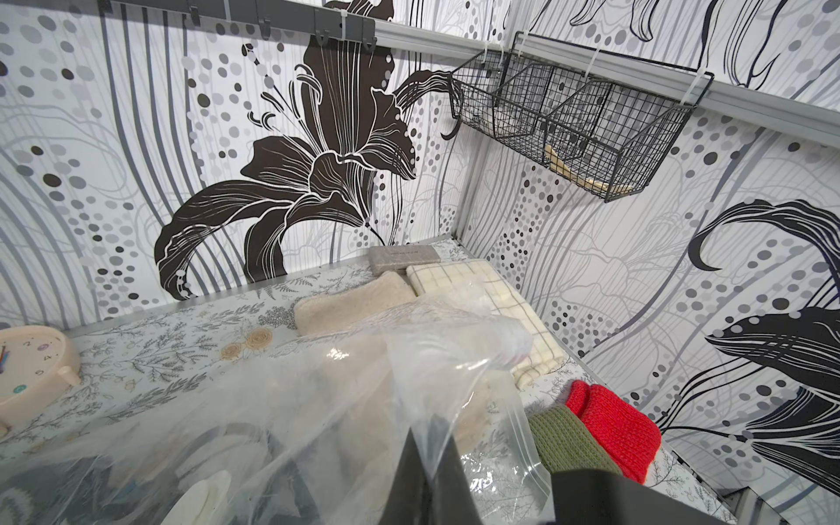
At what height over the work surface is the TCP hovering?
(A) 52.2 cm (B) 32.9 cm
(B)
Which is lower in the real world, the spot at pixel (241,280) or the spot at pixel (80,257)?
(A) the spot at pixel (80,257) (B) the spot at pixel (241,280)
(B)
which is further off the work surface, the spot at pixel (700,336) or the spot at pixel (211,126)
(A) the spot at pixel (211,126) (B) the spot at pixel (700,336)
(A)
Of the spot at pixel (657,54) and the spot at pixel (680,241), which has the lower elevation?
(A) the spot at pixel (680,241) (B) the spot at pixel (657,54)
(A)
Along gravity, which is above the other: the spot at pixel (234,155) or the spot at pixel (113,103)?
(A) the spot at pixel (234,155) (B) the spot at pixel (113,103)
(B)
